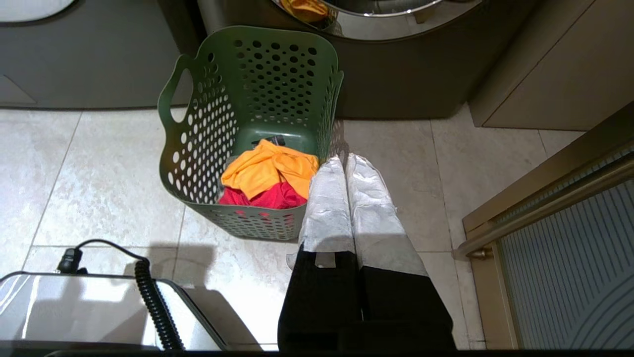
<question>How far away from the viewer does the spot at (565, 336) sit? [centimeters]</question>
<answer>51.7 centimeters</answer>
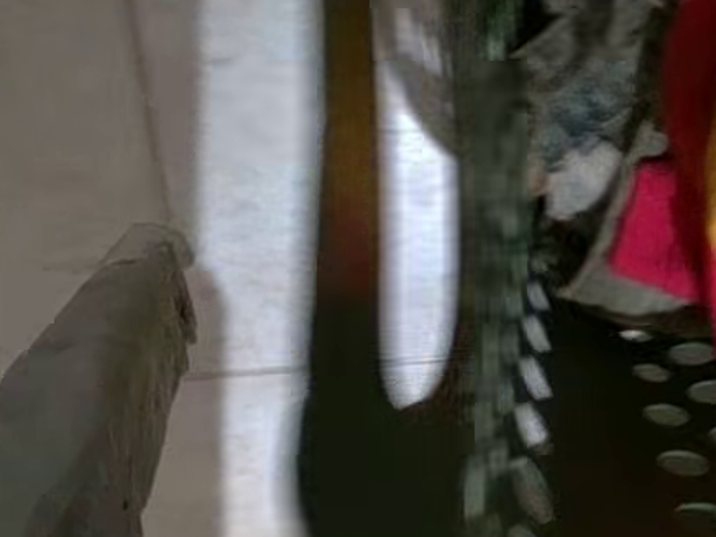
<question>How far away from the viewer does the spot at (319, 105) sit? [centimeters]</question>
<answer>48.5 centimeters</answer>
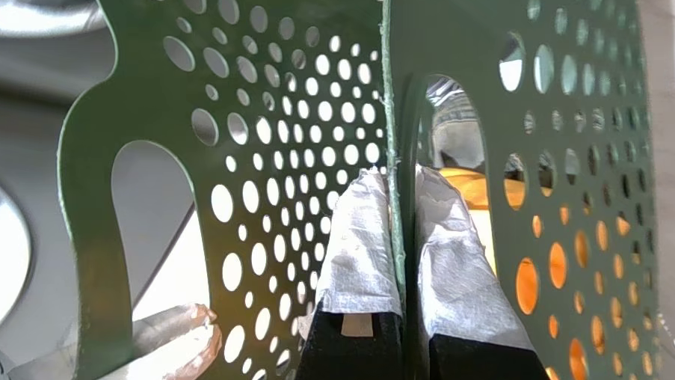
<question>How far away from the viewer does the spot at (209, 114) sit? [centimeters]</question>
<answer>21.1 centimeters</answer>
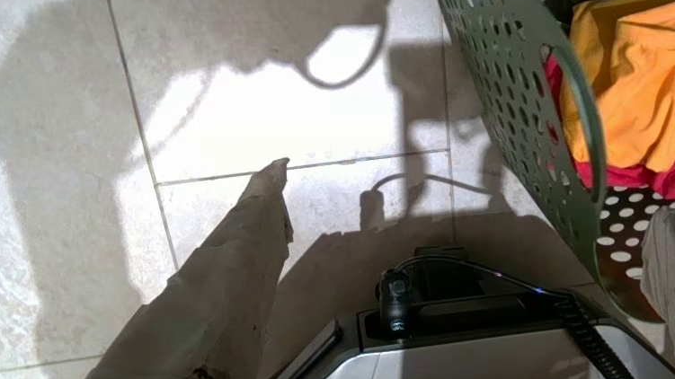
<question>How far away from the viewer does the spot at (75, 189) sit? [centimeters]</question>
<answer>72.2 centimeters</answer>
